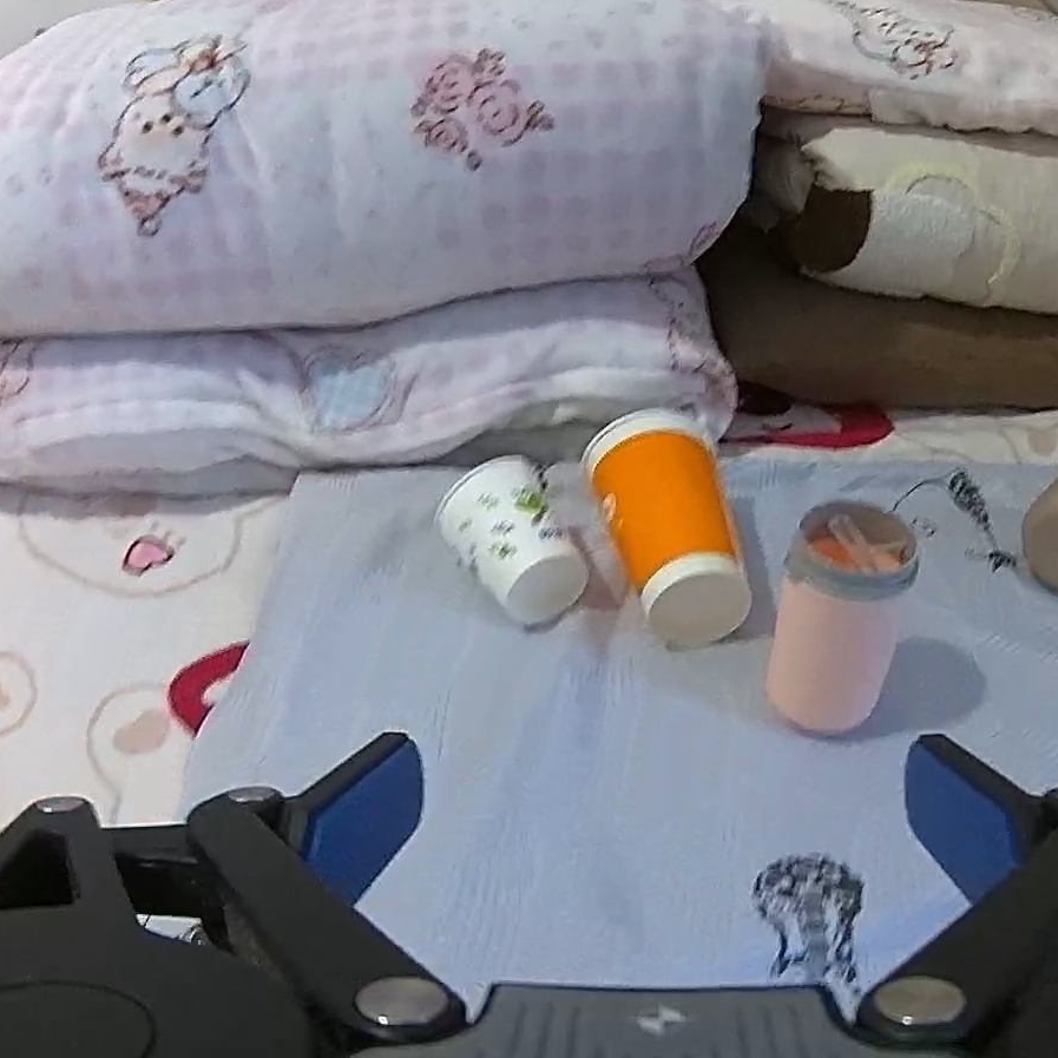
Of the orange cup at (654, 474) or the pink cup at (843, 592), which would a left-moving sweep hit last?

The orange cup

If someone who confuses left with right were asked to point at the object on the right here, which would they point at, the orange cup at (654, 474) or the pink cup at (843, 592)?

The orange cup

